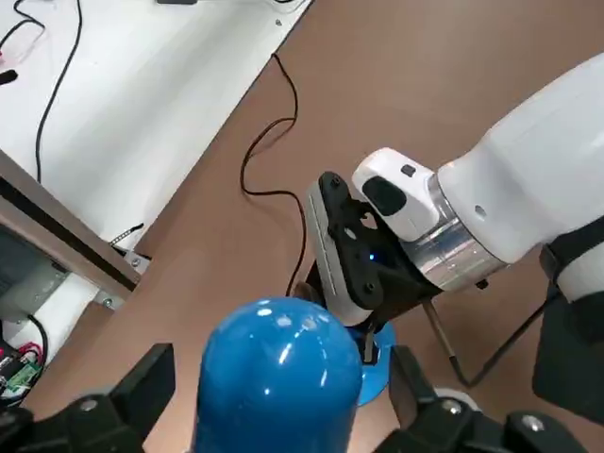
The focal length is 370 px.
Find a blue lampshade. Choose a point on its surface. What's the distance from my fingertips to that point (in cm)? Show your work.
Where the fingertips would meet: at (284, 350), depth: about 15.6 cm
Blue lampshade: at (277, 377), depth: about 11.9 cm
Ahead = object depth - fingertip depth = 11.9 - 15.6 = -3.7 cm
Right of the fingertips: about 0.0 cm
Down from the fingertips: about -0.3 cm
Total distance = sqrt(ahead^2 + right^2 + down^2) = sqrt((-3.7)^2 + 0.0^2 + (-0.3)^2) = 3.7 cm
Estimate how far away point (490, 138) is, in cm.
23.8
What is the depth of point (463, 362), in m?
0.43
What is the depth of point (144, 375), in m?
0.12
